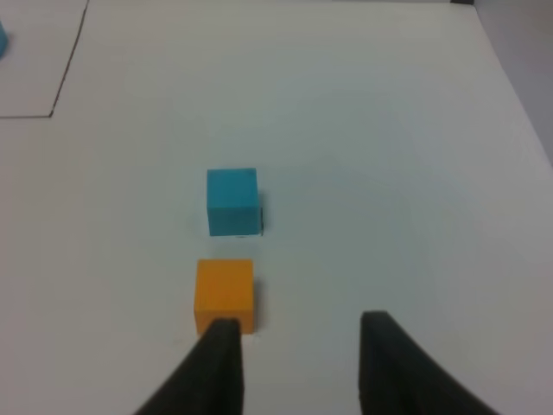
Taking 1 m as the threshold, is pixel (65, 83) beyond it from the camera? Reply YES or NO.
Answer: NO
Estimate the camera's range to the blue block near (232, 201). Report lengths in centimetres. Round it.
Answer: Roughly 40 cm
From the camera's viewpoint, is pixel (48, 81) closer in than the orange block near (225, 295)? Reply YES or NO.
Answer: NO
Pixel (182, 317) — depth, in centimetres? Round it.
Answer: Roughly 38 cm
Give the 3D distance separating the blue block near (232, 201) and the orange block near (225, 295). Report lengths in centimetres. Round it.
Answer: Roughly 8 cm
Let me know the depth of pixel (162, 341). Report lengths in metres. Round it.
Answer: Roughly 0.37 m
